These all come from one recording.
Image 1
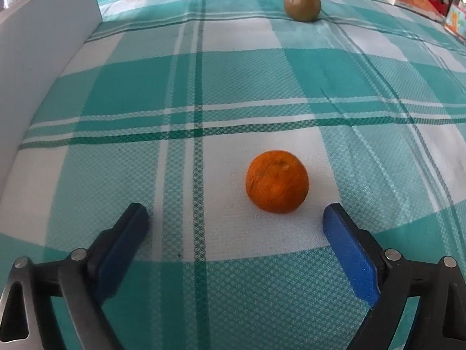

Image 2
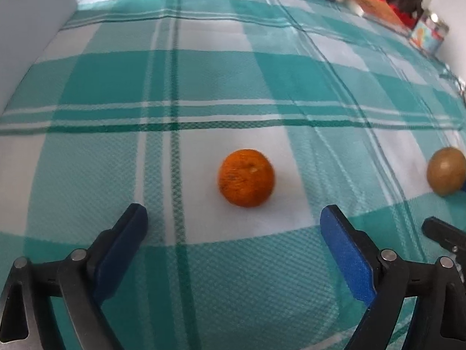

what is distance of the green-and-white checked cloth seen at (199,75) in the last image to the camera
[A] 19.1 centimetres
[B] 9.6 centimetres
A

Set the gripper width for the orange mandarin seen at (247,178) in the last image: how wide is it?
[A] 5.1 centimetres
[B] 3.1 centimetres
B

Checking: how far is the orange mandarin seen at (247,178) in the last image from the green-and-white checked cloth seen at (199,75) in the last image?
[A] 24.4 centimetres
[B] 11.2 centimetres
B

